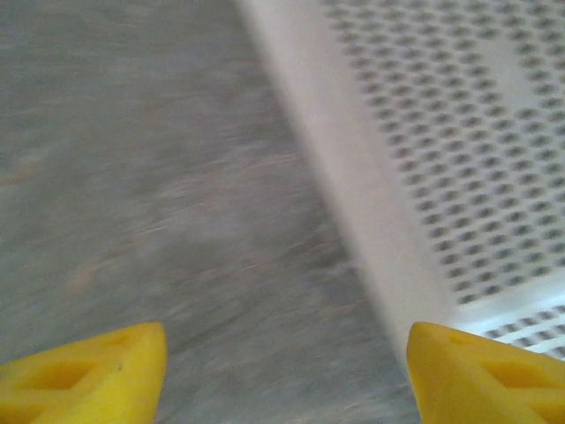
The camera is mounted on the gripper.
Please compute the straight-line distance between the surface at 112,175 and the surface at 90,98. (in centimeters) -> 6.2 cm
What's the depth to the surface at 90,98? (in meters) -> 0.264 m
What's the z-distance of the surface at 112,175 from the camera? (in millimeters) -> 263 mm
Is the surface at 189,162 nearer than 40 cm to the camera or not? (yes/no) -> yes
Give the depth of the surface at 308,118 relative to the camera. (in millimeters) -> 236 mm
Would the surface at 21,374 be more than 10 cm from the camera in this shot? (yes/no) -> no
